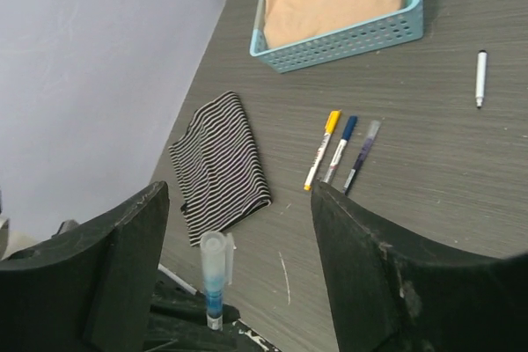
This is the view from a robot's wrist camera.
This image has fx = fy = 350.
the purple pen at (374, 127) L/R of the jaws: right
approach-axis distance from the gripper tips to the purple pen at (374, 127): 27.6 cm
